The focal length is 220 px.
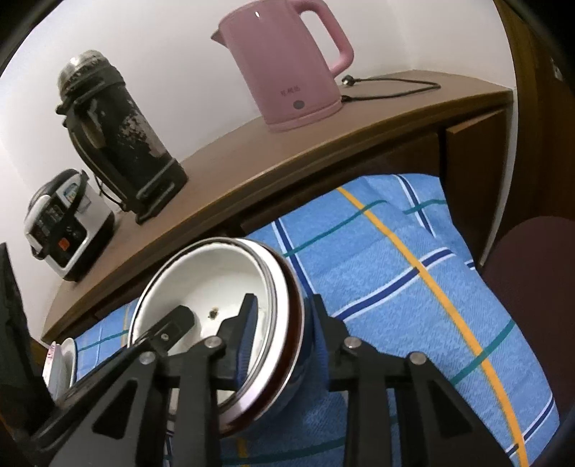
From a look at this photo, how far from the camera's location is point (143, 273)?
272 millimetres

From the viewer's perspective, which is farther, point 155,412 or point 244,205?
point 244,205

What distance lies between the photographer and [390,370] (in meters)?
0.06

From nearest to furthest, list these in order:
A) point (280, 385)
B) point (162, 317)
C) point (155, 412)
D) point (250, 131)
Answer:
point (155, 412)
point (280, 385)
point (162, 317)
point (250, 131)

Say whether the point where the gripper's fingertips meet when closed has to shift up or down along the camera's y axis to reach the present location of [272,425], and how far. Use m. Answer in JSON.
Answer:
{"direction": "down", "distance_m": 0.077}

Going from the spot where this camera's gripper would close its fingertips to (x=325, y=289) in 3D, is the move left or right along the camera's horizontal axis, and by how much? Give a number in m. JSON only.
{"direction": "right", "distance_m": 0.032}

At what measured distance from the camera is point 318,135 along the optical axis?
0.810ft

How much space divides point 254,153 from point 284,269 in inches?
9.68

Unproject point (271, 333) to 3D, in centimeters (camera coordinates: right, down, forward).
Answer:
(-0.3, 3.4, 8.2)

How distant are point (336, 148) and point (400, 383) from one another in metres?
0.23

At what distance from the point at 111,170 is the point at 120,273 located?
0.15 metres

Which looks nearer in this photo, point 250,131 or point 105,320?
point 105,320

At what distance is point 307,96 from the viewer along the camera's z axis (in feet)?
0.89

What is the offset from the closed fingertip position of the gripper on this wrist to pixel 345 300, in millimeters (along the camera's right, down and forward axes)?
(44, 2, 17)

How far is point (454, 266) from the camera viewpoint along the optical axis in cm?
12.1

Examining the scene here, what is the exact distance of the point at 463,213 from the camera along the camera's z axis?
12.82 inches

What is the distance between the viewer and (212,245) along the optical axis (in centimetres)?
13.3

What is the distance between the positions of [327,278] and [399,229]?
0.07m

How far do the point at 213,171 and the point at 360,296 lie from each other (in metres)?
0.28

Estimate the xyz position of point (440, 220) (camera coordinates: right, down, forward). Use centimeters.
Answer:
(16.5, -2.6, 18.3)

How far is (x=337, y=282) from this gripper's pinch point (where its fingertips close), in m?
0.05

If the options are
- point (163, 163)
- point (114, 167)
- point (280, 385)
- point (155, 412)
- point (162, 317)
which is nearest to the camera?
point (155, 412)

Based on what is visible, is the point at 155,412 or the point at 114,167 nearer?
the point at 155,412

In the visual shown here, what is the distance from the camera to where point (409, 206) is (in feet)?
0.66

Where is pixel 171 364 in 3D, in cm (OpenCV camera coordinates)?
(-4.3, 4.7, 6.9)

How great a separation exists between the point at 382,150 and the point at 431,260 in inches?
6.98

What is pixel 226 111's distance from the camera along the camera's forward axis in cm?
50.2
